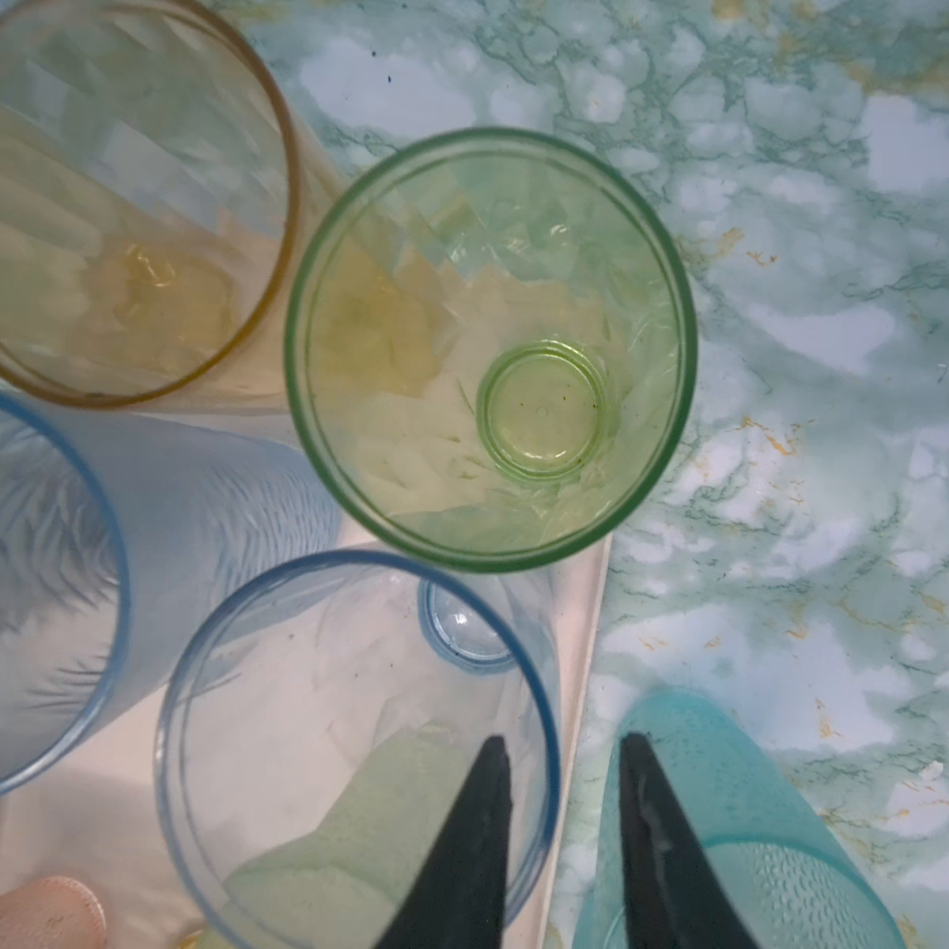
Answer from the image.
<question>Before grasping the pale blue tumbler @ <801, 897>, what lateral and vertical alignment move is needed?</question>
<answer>0.061 m to the right and 0.059 m down to line up with the pale blue tumbler @ <801, 897>.</answer>
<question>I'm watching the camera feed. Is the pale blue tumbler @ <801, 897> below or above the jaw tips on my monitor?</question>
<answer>The pale blue tumbler @ <801, 897> appears below the jaw tips in the camera image.</answer>
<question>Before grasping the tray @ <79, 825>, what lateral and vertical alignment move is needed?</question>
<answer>0.225 m to the left and 0.168 m down to line up with the tray @ <79, 825>.</answer>
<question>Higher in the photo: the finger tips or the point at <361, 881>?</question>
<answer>The finger tips are higher in the photo.</answer>
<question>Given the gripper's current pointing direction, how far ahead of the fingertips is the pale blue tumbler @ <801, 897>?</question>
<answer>It's 0.010 m.</answer>
